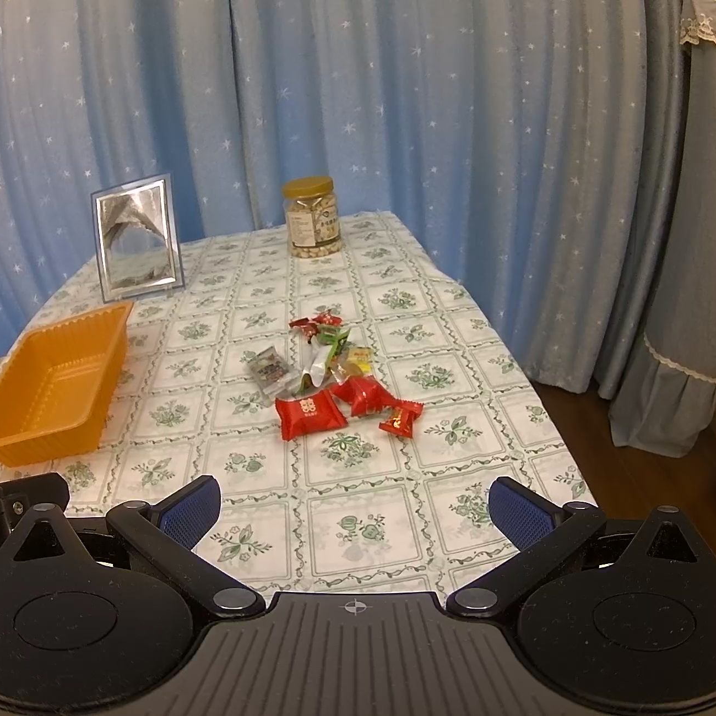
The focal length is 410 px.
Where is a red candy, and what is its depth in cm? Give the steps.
Location: (314, 413)
Endpoints: (281, 420), (336, 406)
Size in pixels = sqrt((336 - 281)**2 + (420 - 406)**2) = 57 px
Real size ~ 5.7 cm
Distance = focal length * real size / size in pixels = 410 * 5.7 / 57 = 41.0 cm
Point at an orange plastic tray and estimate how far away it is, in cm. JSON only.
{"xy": [45, 408], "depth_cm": 46.8}
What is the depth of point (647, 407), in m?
1.127
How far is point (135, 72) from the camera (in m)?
0.651
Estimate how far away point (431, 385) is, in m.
0.447
